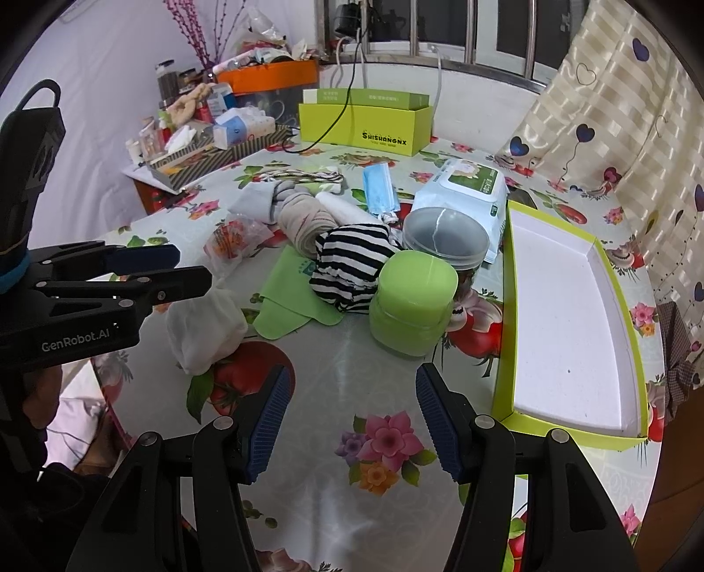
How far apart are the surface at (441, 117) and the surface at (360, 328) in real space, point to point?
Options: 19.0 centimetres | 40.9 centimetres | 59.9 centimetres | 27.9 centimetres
59.9 centimetres
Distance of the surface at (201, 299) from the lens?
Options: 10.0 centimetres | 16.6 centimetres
16.6 centimetres
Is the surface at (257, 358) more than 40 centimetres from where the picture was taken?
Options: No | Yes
No
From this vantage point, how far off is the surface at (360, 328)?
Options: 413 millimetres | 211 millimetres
211 millimetres
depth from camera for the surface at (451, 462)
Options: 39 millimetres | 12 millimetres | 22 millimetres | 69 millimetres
69 millimetres
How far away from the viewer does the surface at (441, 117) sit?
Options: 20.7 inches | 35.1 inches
20.7 inches
